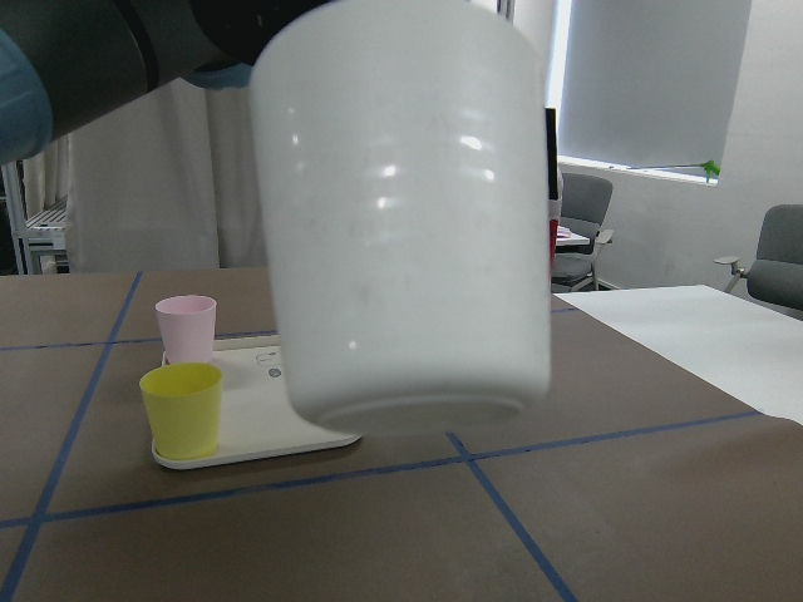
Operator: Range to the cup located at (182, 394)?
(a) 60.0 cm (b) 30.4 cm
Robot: a
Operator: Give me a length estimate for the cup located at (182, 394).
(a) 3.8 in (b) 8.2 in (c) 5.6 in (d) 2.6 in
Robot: a
